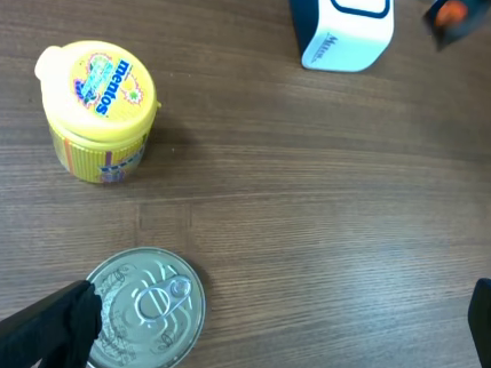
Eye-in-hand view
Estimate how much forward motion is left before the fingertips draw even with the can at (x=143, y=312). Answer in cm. 9.1 cm
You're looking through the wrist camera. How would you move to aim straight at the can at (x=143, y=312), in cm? Left by 8.5 cm; down by 10.4 cm
